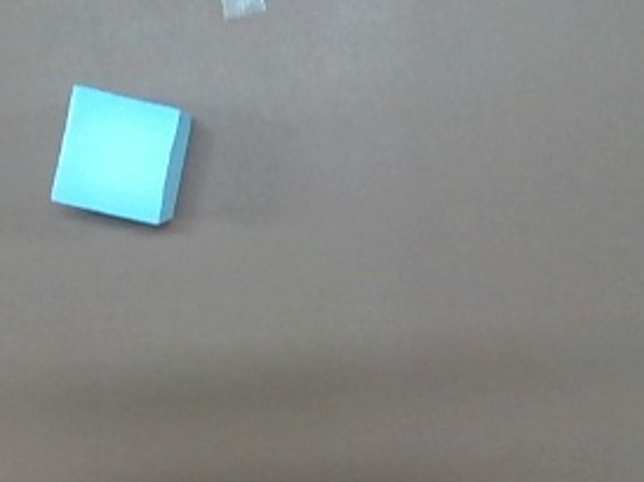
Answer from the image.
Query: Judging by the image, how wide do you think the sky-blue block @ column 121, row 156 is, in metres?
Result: about 0.065 m
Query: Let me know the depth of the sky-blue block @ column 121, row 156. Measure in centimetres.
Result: about 48.5 cm
